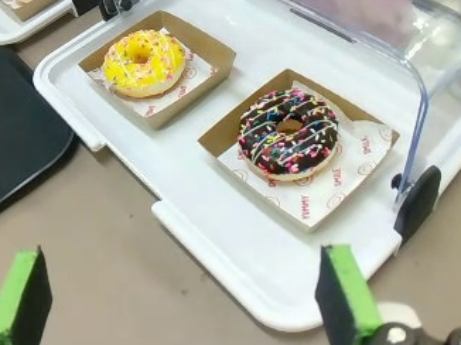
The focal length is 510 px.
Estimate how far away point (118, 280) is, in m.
0.422
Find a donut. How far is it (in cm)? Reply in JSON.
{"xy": [277, 150], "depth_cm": 43.9}
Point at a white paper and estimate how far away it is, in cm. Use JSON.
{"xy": [311, 197], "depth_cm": 43.2}
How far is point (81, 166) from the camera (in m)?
0.525
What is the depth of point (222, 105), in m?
0.536
